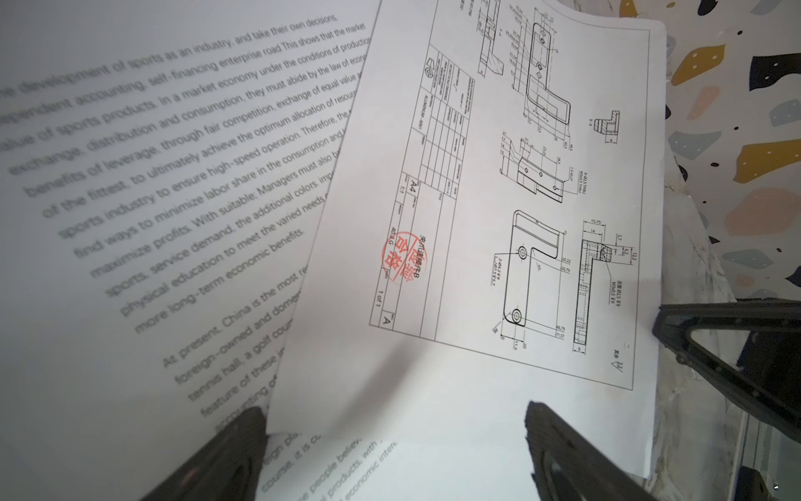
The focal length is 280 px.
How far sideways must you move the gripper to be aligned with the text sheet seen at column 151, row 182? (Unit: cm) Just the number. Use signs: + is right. -7.5
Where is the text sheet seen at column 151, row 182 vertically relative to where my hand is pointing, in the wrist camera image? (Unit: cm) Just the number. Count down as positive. -6.9
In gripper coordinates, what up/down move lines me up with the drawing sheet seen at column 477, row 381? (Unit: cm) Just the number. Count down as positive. 2.3
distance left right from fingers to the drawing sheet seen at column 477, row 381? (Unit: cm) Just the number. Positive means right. 4.2
